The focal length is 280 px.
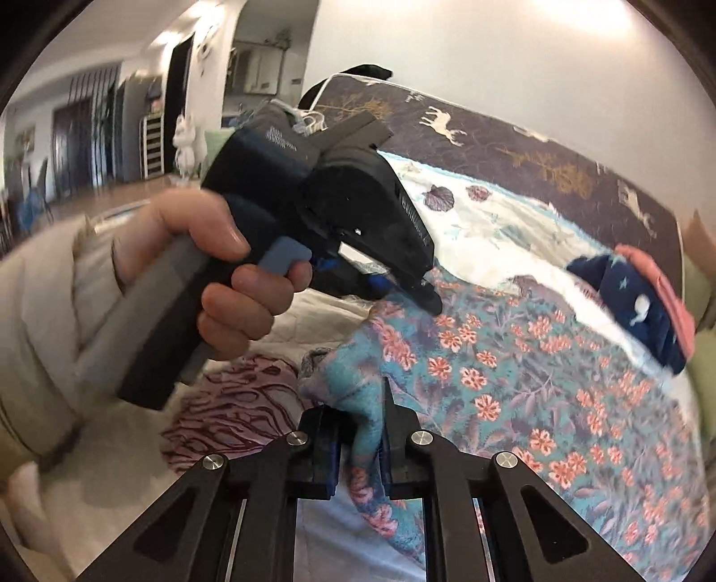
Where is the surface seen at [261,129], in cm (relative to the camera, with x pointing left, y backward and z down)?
(3.8, -8.5, -7.2)

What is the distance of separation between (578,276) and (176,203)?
2.231 feet

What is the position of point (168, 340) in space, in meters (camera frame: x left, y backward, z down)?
(0.068, -0.081, 0.009)

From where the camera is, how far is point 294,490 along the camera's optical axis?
0.065m

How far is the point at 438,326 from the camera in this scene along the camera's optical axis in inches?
7.62

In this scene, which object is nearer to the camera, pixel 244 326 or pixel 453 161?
pixel 244 326

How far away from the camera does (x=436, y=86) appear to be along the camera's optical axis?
39.13 inches

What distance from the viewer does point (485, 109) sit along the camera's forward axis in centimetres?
95.1

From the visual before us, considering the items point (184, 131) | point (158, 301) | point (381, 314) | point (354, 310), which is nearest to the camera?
point (158, 301)

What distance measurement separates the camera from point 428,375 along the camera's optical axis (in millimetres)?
158

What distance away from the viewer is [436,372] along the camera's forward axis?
16.0 centimetres

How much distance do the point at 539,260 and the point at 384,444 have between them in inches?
19.80

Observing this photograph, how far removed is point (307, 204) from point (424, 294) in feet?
0.360

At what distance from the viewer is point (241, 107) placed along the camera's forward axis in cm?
242.4

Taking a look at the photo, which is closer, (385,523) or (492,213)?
(385,523)

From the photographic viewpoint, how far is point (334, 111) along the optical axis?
107.0cm

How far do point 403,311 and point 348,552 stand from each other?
0.481 ft

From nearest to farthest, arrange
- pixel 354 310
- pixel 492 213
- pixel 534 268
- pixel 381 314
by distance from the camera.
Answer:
pixel 381 314, pixel 354 310, pixel 534 268, pixel 492 213

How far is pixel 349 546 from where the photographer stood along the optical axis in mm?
89

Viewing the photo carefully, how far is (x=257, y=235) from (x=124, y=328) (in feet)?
0.220

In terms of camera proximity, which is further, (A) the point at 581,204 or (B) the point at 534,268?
(A) the point at 581,204

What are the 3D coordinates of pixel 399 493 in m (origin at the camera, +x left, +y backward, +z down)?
(-0.011, -0.066, 0.051)

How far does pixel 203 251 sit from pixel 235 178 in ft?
0.106
